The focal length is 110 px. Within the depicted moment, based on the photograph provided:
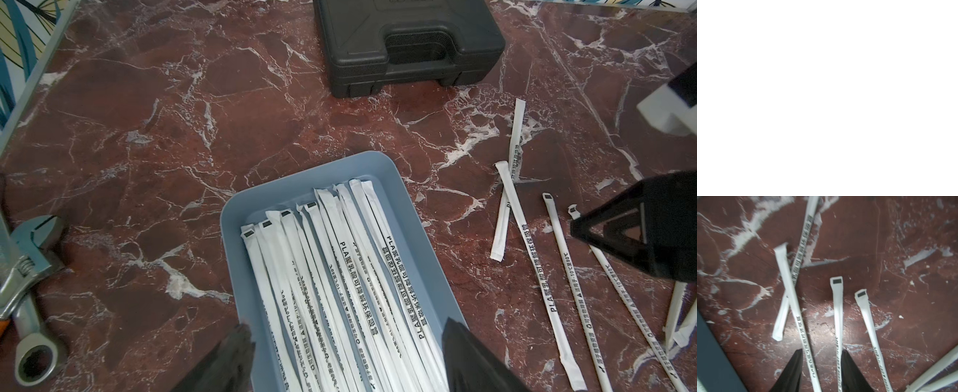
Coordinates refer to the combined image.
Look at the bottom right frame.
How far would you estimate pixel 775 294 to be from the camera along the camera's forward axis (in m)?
0.142

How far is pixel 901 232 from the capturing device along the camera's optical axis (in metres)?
0.125

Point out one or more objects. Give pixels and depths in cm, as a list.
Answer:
- loose straws [838,314]: 14.3 cm

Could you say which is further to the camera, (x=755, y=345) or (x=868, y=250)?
(x=755, y=345)

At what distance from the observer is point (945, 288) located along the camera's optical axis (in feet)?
0.444

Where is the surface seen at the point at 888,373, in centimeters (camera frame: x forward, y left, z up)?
(16.1, -8.5, -10.3)

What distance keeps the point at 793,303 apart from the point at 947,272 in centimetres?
18.0

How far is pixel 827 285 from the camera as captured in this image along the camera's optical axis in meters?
0.139

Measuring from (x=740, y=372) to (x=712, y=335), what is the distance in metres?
0.070

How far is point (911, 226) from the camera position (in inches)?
4.87

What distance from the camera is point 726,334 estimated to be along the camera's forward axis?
0.516 ft

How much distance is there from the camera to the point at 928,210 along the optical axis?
0.121 metres

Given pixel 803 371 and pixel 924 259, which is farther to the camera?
pixel 803 371

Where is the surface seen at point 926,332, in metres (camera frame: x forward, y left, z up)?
(0.147, -0.124, -0.045)

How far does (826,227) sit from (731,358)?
0.229 meters

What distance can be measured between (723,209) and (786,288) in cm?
11.6

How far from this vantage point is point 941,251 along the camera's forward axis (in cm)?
12.8
